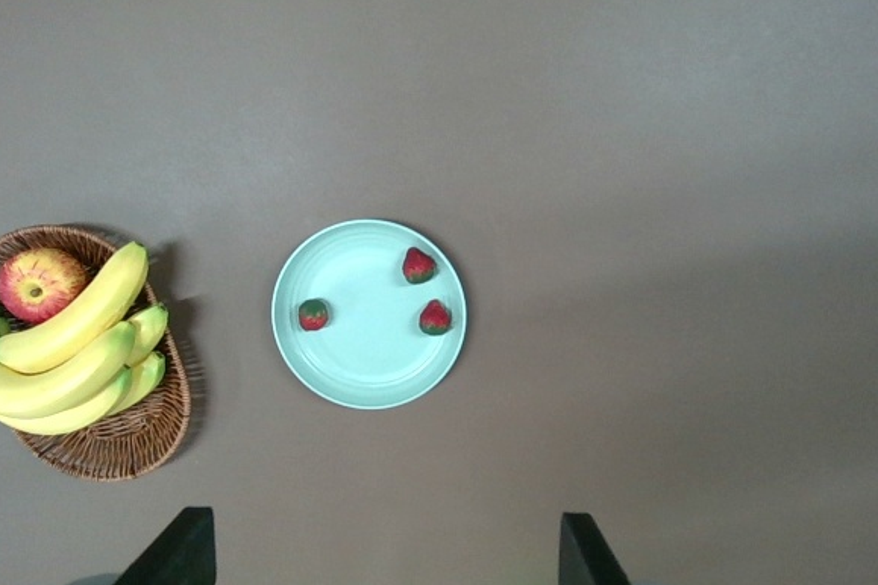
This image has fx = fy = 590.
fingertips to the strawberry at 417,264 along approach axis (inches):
16.8
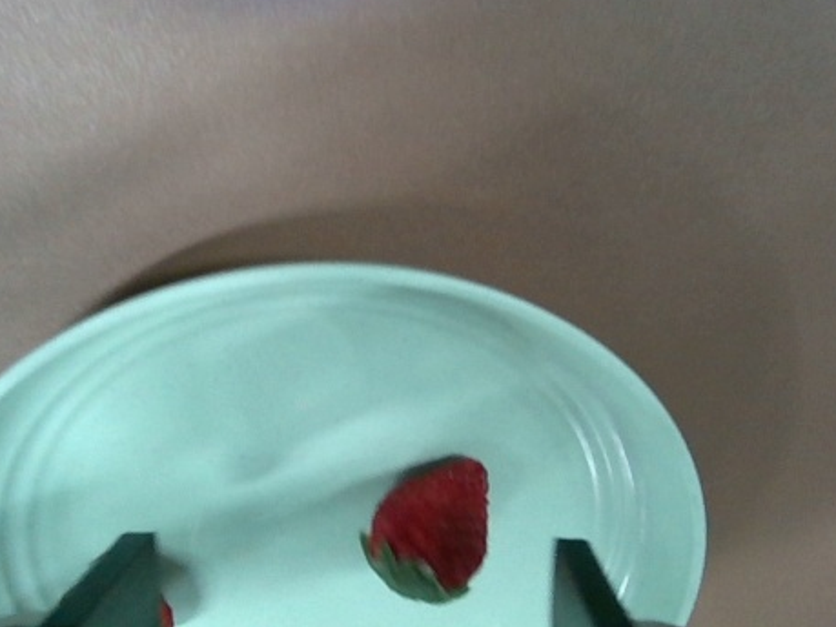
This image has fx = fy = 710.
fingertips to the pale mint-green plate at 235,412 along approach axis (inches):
0.4
